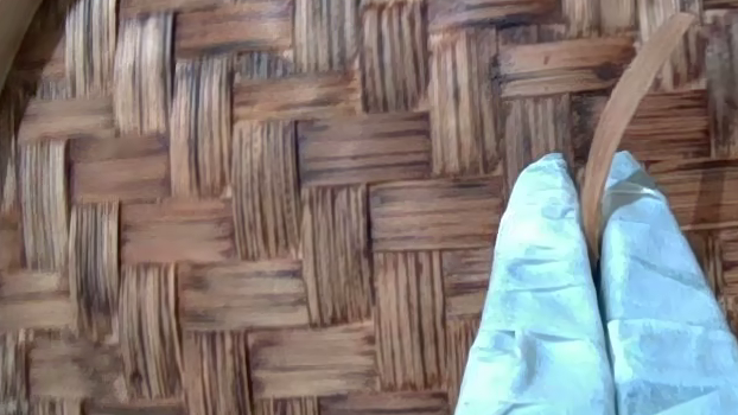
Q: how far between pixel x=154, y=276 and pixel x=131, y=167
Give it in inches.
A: Approximately 1.0 inches.
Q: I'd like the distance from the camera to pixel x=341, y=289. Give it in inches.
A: Depth: 7.0 inches.
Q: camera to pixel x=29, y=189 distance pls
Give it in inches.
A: It's about 7.7 inches away.
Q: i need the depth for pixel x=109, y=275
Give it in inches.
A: That's 7.5 inches.
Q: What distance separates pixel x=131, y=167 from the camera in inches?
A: Pixel x=131, y=167 sits about 7.4 inches away.
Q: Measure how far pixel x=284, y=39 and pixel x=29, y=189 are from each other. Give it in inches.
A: That's roughly 2.7 inches.
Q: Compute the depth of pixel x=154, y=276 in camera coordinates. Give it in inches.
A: Estimated at 7.4 inches.
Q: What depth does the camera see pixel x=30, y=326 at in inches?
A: The camera is 7.7 inches from pixel x=30, y=326.
